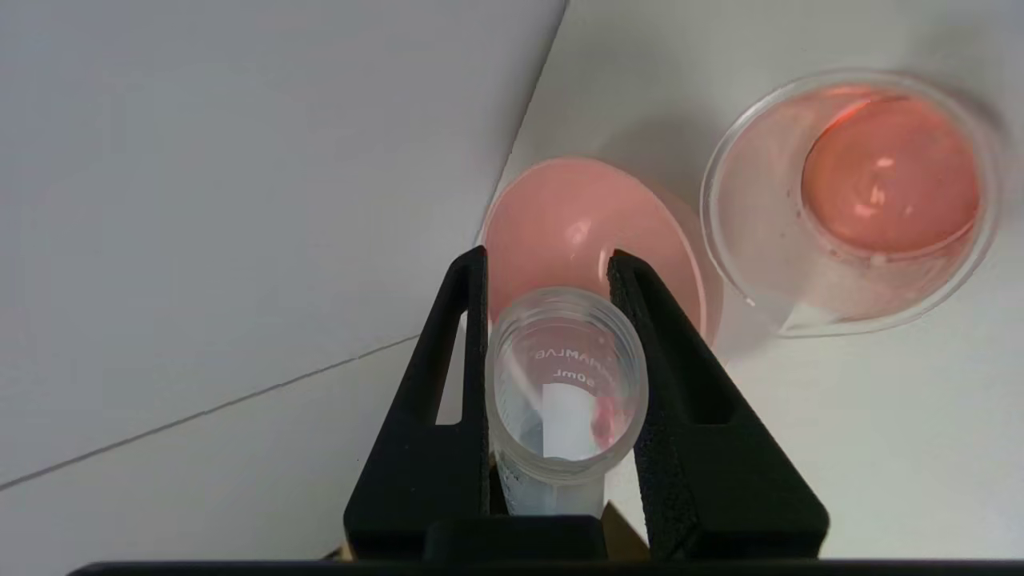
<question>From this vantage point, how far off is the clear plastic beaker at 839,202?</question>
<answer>24.6 centimetres.</answer>
